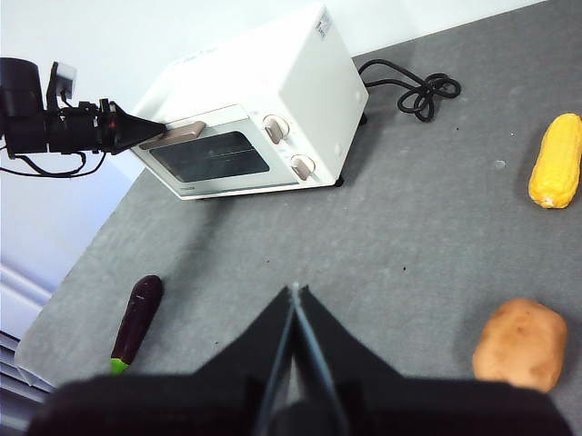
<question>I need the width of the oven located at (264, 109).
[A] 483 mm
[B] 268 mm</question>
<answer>[B] 268 mm</answer>
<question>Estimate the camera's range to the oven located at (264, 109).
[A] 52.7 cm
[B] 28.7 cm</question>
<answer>[A] 52.7 cm</answer>
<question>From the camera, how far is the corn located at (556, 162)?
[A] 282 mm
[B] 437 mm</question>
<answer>[B] 437 mm</answer>
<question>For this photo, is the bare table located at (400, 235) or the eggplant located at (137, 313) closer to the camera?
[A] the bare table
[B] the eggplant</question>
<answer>[A] the bare table</answer>
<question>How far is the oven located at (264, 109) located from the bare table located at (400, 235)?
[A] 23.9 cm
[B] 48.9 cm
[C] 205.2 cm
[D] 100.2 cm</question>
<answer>[A] 23.9 cm</answer>
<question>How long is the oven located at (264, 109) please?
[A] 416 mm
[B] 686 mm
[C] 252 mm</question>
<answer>[A] 416 mm</answer>
